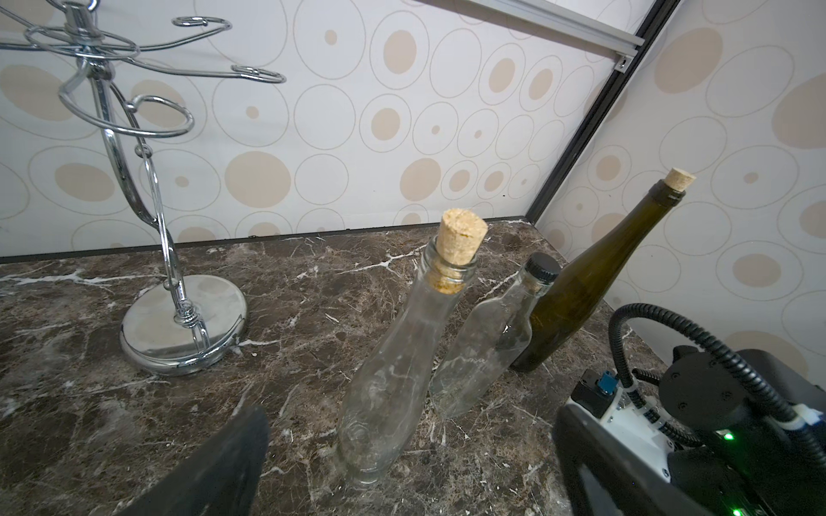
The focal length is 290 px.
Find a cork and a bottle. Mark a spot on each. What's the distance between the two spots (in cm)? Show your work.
Cork: pixel (463, 230), depth: about 13.2 cm
Bottle: pixel (566, 307), depth: about 39.9 cm
Difference in the image plane: about 20.7 cm
Depth difference = 39.9 - 13.2 = 26.7 cm
Total distance = sqrt(difference in the image plane^2 + depth difference^2) = sqrt(20.7^2 + 26.7^2) = 33.8 cm
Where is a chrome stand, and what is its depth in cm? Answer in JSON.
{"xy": [179, 328], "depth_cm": 38.1}
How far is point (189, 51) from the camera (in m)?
0.374
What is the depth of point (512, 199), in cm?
84.6
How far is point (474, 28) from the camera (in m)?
0.491
